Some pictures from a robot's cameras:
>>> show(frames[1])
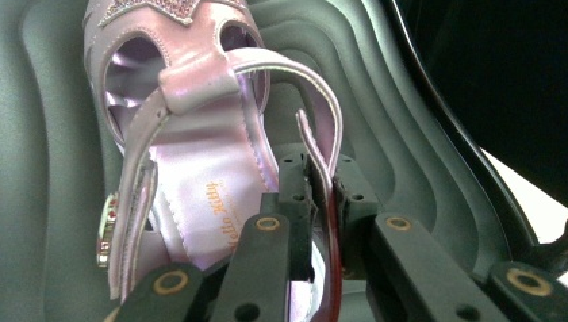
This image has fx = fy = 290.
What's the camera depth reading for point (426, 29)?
1144mm
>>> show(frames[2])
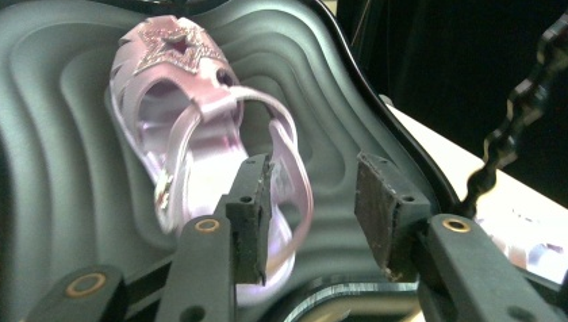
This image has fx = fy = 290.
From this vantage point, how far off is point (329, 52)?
265mm
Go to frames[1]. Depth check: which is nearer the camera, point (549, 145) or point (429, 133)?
point (429, 133)
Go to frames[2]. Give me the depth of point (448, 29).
1036mm
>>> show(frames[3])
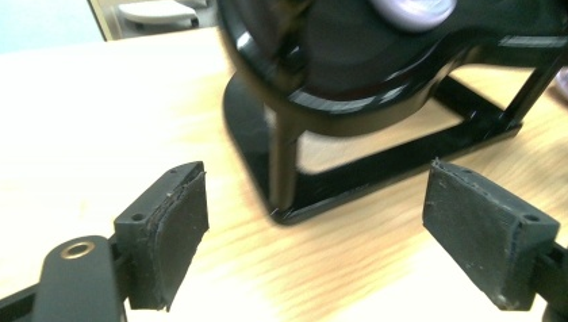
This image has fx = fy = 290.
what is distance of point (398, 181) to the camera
241mm
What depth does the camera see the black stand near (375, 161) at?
243mm
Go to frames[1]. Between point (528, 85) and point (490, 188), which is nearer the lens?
point (490, 188)
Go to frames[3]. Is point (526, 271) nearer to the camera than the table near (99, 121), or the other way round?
point (526, 271)
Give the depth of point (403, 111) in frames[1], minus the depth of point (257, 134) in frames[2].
-34mm
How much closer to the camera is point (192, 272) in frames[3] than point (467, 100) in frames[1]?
877mm
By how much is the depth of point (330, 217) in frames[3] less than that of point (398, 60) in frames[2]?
1057mm
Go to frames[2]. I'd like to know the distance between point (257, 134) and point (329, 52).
109mm
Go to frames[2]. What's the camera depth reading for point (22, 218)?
149mm
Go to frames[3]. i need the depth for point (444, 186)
89mm
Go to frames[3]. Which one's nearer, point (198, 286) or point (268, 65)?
point (268, 65)
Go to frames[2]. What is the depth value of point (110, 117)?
190mm
